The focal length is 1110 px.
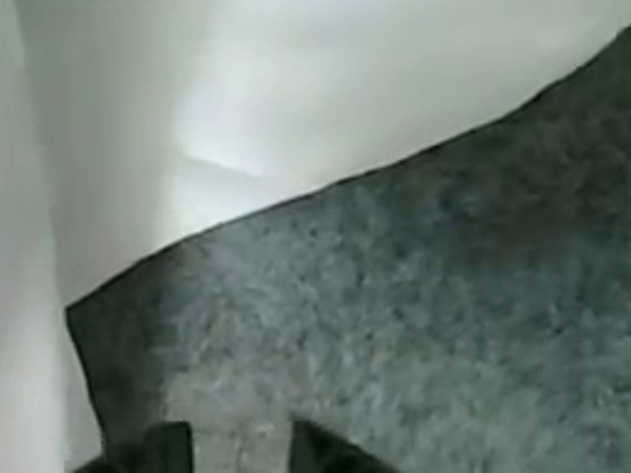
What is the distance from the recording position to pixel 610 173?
0.158 meters

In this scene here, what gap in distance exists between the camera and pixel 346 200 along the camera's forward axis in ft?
0.540

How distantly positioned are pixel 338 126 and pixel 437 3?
0.022 m

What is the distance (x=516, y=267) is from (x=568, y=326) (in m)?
0.011

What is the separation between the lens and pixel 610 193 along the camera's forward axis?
0.519 ft

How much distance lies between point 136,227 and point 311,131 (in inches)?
1.18

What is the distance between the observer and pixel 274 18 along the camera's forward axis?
15.4 centimetres

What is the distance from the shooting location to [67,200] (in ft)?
0.532

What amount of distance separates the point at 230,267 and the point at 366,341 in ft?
0.077

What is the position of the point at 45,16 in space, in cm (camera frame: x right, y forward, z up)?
(-3.8, 15.4, 3.1)

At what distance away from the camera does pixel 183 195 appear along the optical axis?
0.164 meters

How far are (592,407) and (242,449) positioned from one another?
53 millimetres

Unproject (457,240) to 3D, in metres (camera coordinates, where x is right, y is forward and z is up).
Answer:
(0.020, 0.162, -0.001)

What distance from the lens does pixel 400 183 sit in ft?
0.534

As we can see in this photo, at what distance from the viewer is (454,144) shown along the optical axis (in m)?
0.161

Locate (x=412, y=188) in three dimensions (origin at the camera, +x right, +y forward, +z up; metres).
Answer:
(0.014, 0.163, 0.007)

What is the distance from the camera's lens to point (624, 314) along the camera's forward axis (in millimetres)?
160
